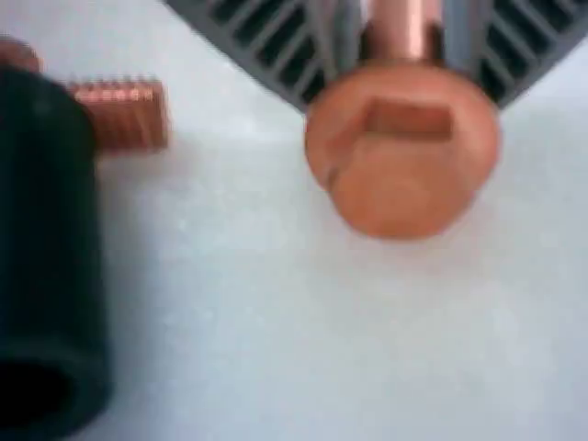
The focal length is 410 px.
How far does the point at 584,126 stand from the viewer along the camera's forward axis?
4.09 inches

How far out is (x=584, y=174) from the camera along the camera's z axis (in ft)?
0.368

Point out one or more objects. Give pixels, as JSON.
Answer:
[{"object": "copper bolt", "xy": [401, 151]}, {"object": "black sleeve", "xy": [47, 229]}]
